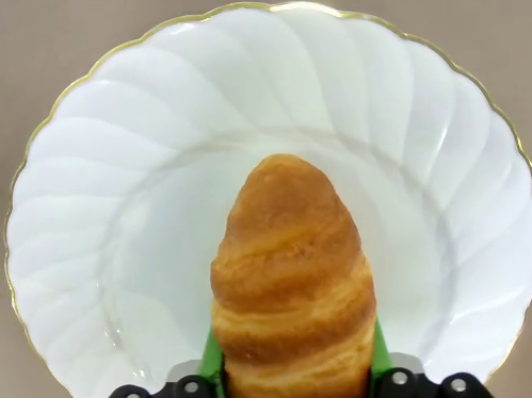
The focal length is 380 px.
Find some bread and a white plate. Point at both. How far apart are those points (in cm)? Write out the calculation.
Bread: at (294, 309), depth ≈ 9.9 cm
White plate: at (141, 156), depth ≈ 11.6 cm
Gap in the image plane ≈ 6.5 cm
Depth gap = 11.6 − 9.9 = 1.7 cm
Distance = √(gap in the image plane² + depth gap²) = √(6.5² + 1.7²) = 6.7 cm
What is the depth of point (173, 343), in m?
0.152
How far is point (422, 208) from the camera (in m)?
0.126
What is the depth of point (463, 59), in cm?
11.3
